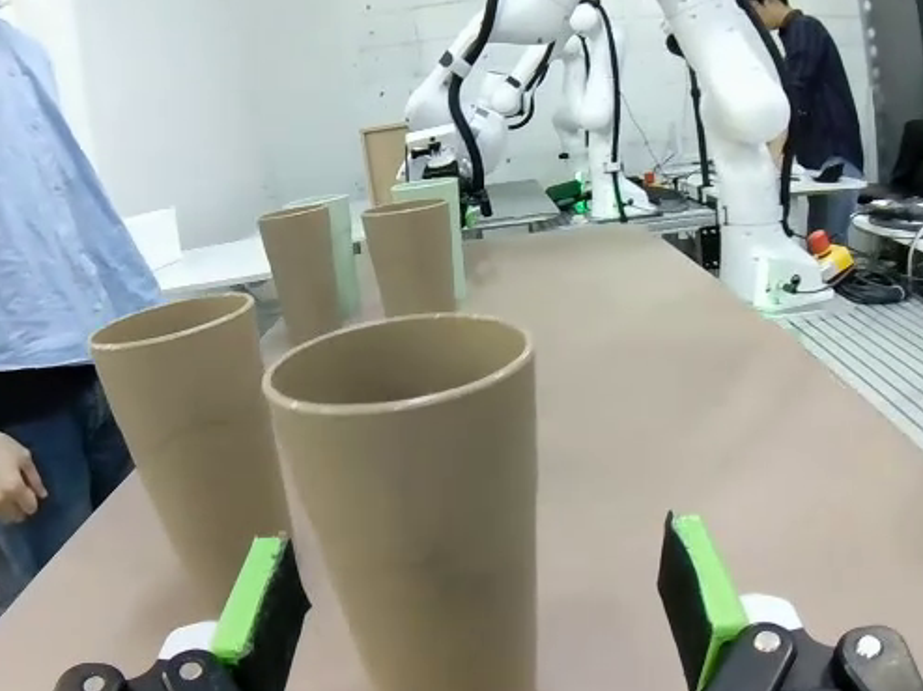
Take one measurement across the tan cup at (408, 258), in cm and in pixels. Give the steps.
Physical size ≈ 7.5 cm
Edges: (373, 262), (451, 254)
Size in pixels = √((451 − 373)² + (262 − 254)²) = 78 px
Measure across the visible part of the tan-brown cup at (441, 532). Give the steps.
Physical size ≈ 7.2 cm
Edges: (328, 564), (535, 507)
Size in pixels = √((535 − 328)² + (564 − 507)²) = 215 px
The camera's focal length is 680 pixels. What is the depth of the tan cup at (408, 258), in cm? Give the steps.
Depth = focal length × physical size / size in pixels = 680 × 7.5 / 78 = 65.4 cm
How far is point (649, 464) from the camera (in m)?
0.435
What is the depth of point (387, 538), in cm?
20.0
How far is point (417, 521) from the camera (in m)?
0.197
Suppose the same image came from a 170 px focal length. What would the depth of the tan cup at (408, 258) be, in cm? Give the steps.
Depth = focal length × physical size / size in pixels = 170 × 7.5 / 78 = 16.3 cm
